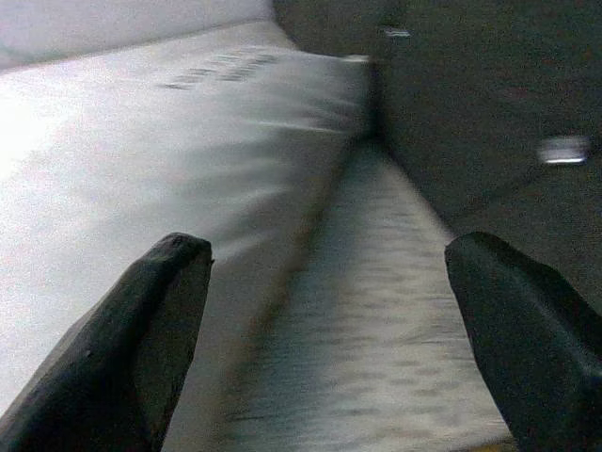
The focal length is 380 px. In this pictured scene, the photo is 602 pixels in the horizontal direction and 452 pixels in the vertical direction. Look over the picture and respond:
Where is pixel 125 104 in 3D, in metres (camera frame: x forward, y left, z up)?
(0.351, 0.162, 0.109)

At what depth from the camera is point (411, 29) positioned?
1.213ft

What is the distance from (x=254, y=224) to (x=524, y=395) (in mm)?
221

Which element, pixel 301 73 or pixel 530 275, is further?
pixel 301 73

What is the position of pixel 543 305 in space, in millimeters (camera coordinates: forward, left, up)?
(67, -42, -14)

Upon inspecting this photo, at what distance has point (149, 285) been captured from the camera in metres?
0.070

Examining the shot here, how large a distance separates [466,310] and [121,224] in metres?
0.206

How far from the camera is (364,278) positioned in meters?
0.368

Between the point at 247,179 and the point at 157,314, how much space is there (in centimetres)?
23.2

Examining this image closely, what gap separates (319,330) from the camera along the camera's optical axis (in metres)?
0.329

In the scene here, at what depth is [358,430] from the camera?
26.6 cm

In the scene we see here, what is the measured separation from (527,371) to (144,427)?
0.225 ft

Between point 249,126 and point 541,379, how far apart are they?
299 millimetres

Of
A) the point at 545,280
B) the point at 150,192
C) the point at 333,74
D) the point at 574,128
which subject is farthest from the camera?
the point at 333,74

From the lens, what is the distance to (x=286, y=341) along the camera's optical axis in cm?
32.4

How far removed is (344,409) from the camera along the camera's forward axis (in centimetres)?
27.8

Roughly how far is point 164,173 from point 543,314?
0.828 ft

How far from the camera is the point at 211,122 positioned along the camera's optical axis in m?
0.321

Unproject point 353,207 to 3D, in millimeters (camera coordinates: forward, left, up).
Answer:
(445, -58, 18)

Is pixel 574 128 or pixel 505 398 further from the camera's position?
pixel 574 128

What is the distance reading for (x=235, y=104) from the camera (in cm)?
34.8

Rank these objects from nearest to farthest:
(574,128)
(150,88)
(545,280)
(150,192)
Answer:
(545,280) < (574,128) < (150,192) < (150,88)

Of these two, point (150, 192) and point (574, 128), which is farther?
point (150, 192)
